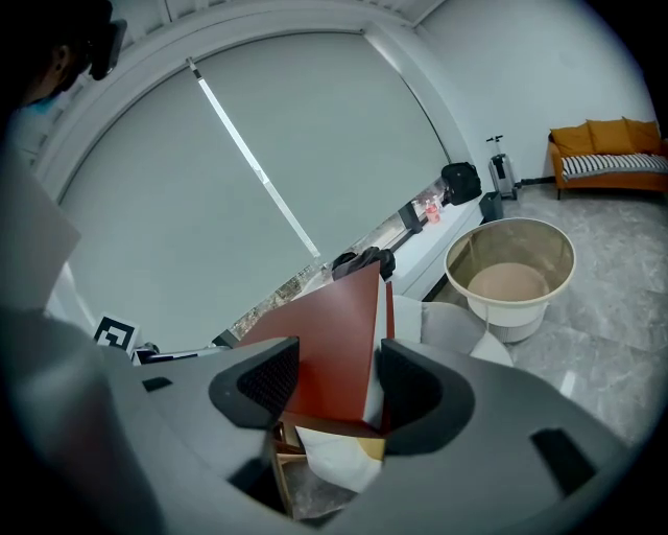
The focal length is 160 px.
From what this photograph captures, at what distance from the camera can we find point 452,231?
106.6 centimetres

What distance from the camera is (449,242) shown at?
106.7 centimetres

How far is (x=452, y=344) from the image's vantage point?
488mm

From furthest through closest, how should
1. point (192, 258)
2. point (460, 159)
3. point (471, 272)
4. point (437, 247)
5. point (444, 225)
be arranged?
point (460, 159) > point (444, 225) > point (437, 247) > point (471, 272) > point (192, 258)

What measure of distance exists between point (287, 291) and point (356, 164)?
97.7 centimetres

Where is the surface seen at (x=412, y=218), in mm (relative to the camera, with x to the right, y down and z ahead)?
(607, -365, 1216)

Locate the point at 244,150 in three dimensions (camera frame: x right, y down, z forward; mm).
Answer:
(-528, -625, 694)

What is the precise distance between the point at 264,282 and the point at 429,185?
1.510 m

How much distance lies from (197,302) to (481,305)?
4.589 feet

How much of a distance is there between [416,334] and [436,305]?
151 mm

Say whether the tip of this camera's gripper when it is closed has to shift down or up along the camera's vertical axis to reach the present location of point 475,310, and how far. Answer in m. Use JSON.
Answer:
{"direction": "down", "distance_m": 0.145}

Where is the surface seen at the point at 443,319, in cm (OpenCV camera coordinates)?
(41.1, 22.3, 54.3)

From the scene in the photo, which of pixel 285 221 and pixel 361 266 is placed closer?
pixel 285 221

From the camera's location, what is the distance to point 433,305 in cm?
60.0

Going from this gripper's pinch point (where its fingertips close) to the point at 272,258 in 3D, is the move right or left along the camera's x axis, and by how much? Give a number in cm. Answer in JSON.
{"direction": "left", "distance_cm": 36.3}

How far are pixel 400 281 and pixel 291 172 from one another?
89.9 cm

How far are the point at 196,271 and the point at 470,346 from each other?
4.346ft

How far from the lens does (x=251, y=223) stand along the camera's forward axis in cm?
77.2

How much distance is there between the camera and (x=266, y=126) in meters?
0.708

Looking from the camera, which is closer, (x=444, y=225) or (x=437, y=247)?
(x=437, y=247)

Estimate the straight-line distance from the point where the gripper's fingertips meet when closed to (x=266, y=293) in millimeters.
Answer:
856

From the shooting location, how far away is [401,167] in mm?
1079

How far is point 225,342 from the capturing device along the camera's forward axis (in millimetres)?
819

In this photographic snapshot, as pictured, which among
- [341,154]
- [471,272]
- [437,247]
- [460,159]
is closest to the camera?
[471,272]

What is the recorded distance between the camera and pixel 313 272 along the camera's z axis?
1.124m

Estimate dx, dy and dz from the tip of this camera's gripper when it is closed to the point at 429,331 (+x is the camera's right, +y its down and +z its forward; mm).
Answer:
(376, 229, 461)

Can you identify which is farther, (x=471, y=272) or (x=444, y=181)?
(x=444, y=181)
